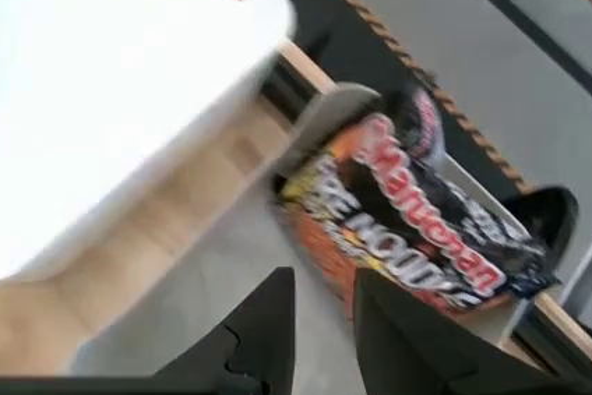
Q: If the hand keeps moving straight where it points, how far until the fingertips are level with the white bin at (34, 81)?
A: 135 millimeters
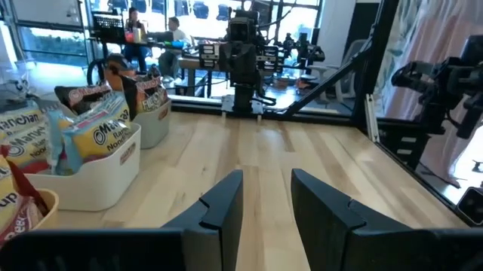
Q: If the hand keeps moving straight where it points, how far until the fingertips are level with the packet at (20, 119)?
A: 261 millimeters
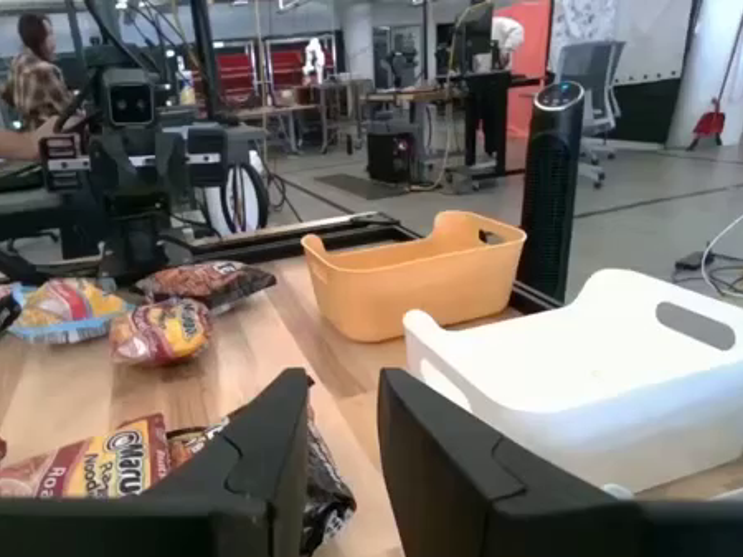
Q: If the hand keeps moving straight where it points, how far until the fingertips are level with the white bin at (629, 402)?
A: 146 millimeters
